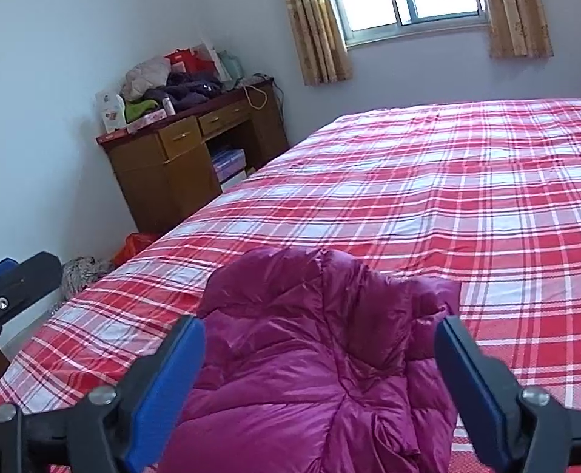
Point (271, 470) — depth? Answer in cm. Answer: The depth is 19 centimeters.
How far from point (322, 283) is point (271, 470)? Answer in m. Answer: My estimate is 0.17 meters.
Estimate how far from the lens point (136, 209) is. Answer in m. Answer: I'd say 2.16 meters.
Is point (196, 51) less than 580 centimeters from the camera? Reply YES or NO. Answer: YES.
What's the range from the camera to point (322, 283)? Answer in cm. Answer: It's about 32 centimeters away.
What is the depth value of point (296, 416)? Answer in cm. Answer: Estimated at 22 centimeters.
